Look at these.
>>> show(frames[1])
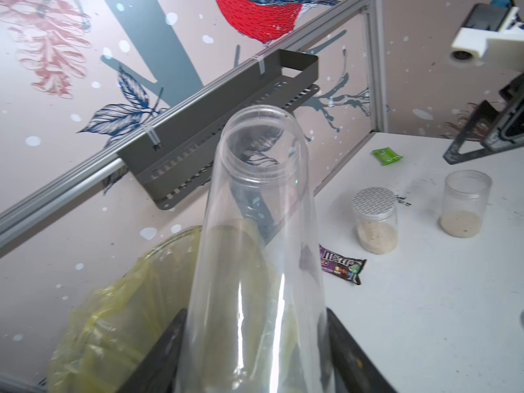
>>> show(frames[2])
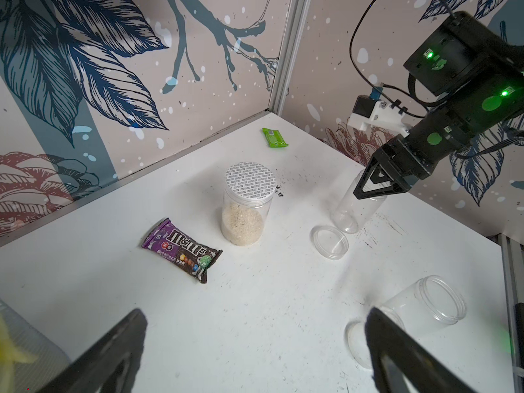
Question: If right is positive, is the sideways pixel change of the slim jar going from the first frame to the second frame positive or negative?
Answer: negative

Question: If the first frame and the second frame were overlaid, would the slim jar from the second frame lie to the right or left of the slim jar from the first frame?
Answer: left

